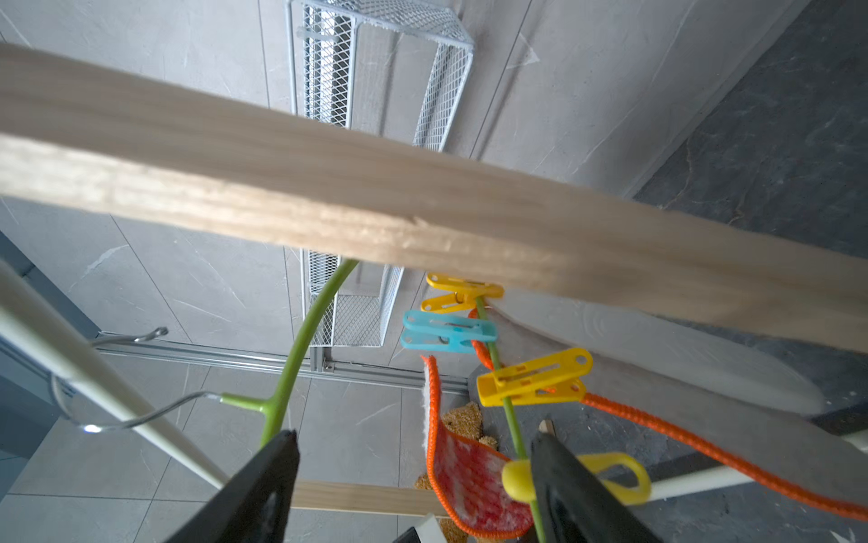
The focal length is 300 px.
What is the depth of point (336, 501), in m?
0.36
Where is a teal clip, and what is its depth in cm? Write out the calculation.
Position in the image: (438, 332)
Edge pixels: (405, 328), (495, 339)
Span in the image = sqrt((495 - 405)**2 + (339 - 328)**2) = 91 px
Real span ~ 5.3 cm
Depth = focal length * real span / span in the image = 300 * 5.3 / 91 = 17.5 cm
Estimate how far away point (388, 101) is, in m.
0.35
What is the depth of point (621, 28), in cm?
29.9
